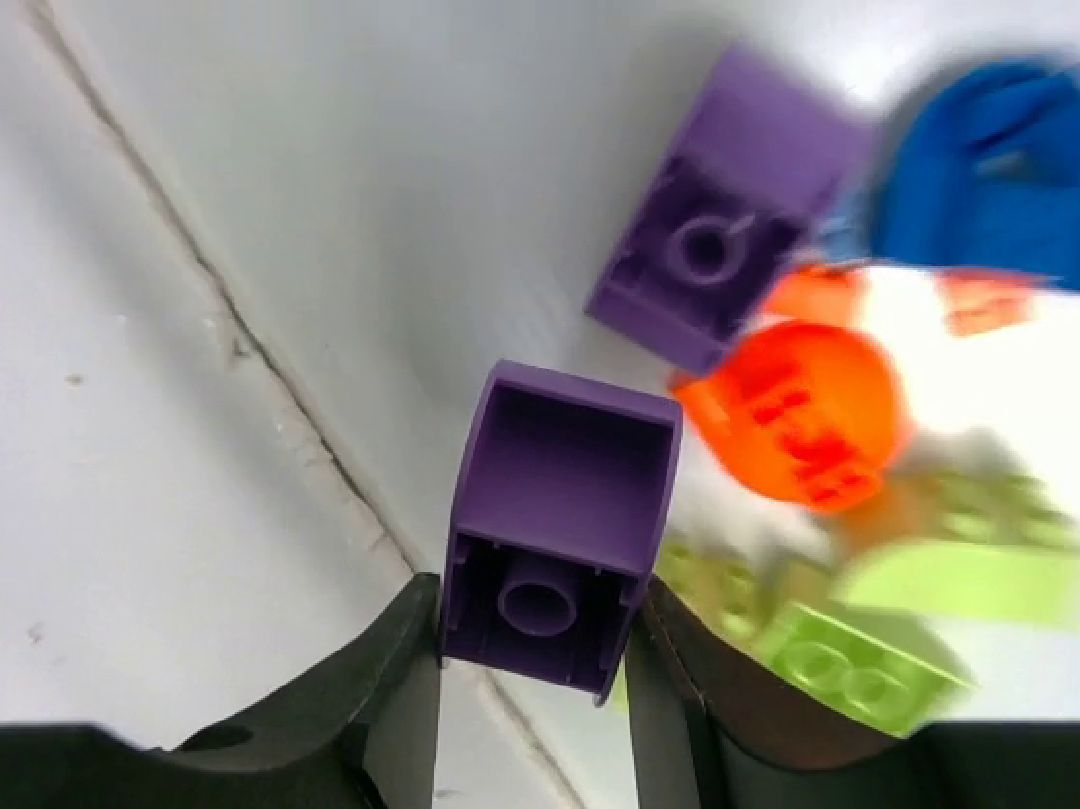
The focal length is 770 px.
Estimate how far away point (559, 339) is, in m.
0.19
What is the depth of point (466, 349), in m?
0.20
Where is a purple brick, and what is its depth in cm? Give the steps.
Location: (571, 457)
Endpoints: (516, 671), (592, 381)
Size in the image = √((592 − 516)² + (671 − 381)²) = 300 px
True size ≈ 5.1 cm
Depth = focal length × true size ÷ size in the image = 770 × 5.1 ÷ 300 = 13.1 cm
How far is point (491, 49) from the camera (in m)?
0.16
